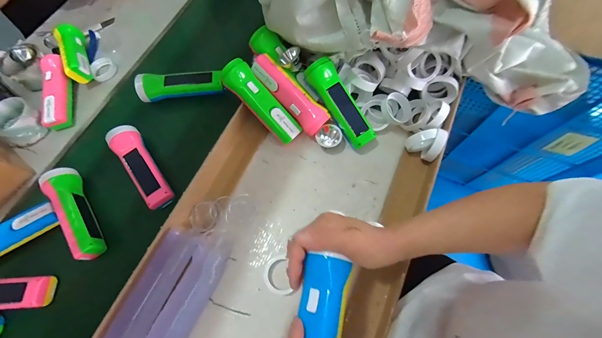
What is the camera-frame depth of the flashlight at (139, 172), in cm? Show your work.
Edges: (115, 127), (166, 205)
Actual size parallel to the image plane ≈ 16.2 cm
Apparent size = √((166 − 115)² + (205 − 127)²) = 93 px
Focal length ≈ 260 px
Depth = focal length × actual size ÷ apparent size = 260 × 16.2 ÷ 93 = 45.3 cm
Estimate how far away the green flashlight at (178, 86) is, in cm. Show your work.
Edges: (135, 89), (220, 78)
Actual size parallel to the image plane ≈ 16.9 cm
Apparent size = √((220 − 135)² + (89 − 78)²) = 86 px
Depth = focal length × actual size ÷ apparent size = 260 × 16.9 ÷ 86 = 51.1 cm
